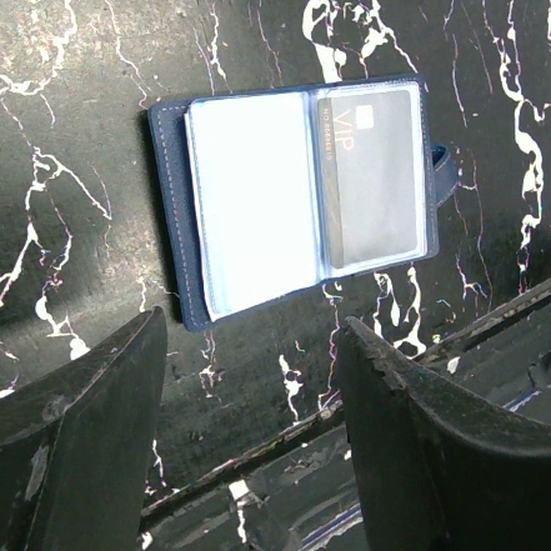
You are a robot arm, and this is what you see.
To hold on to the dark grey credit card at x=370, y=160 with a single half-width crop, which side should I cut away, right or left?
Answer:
Left.
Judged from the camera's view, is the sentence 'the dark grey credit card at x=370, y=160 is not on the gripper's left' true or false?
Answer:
True.
